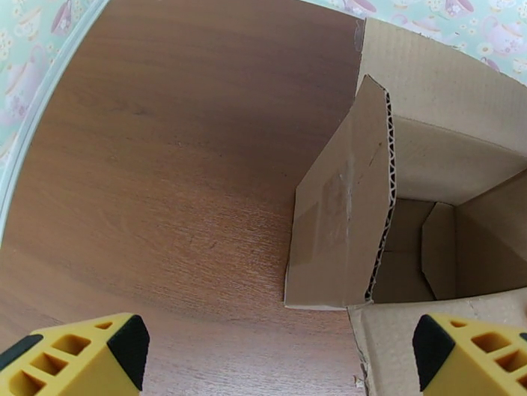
side shift to align with the box located at (431, 208) (centimeters) = 19.4 to the right
the box located at (431, 208) distance along gripper axis (centimeters) = 26.0
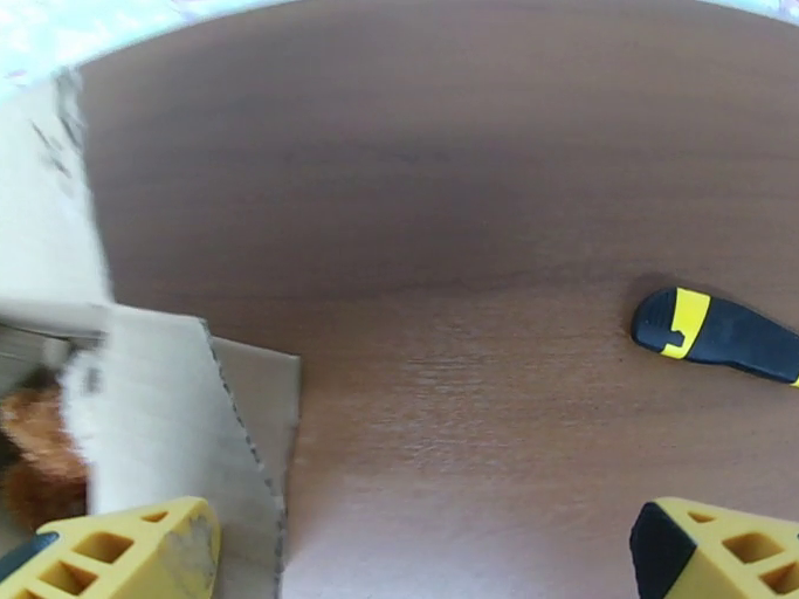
side shift to align with the black-and-yellow knife located at (680, 323) (centimeters) = 13.2 to the right
the black-and-yellow knife located at (680, 323) distance along gripper axis (centimeters) = 14.9
